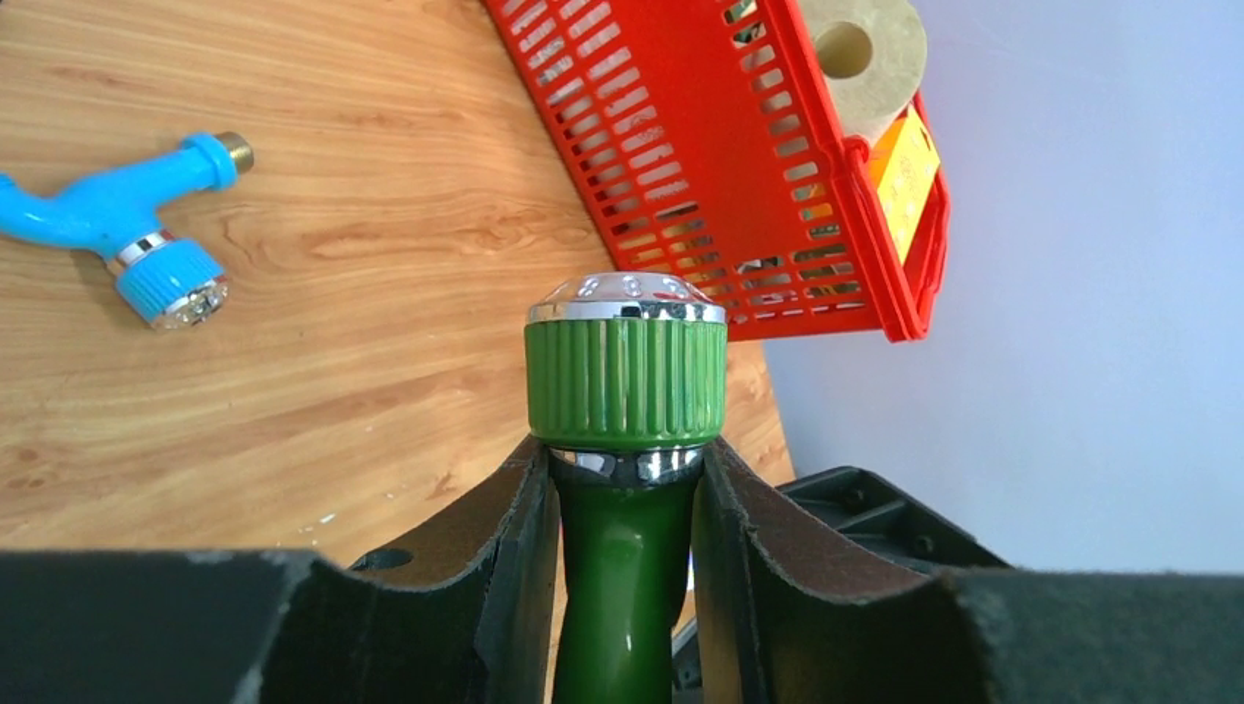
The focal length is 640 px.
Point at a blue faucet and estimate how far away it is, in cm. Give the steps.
Pixel: (97, 219)
Opposite edges: (121, 167), (154, 326)
Apparent size = √((154 − 121)² + (326 − 167)²) = 162 px
Actual size ≈ 7.1 cm
Distance from the camera = focal length × actual size ÷ apparent size = 640 × 7.1 ÷ 162 = 28.0 cm
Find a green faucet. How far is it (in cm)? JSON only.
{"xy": [624, 333], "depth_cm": 10.4}
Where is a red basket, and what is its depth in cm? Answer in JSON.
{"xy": [679, 94], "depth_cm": 45.7}
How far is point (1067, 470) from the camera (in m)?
0.69
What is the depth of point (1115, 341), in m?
0.65
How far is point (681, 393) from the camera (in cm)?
10.7
